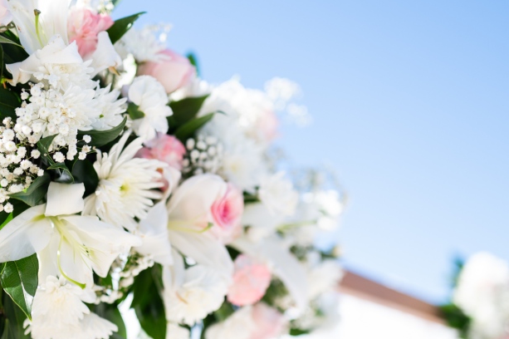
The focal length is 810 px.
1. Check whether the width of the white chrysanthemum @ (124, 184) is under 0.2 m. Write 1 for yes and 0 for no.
1
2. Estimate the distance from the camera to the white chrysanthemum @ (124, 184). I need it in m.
0.718
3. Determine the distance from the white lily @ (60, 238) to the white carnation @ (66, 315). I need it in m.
0.066
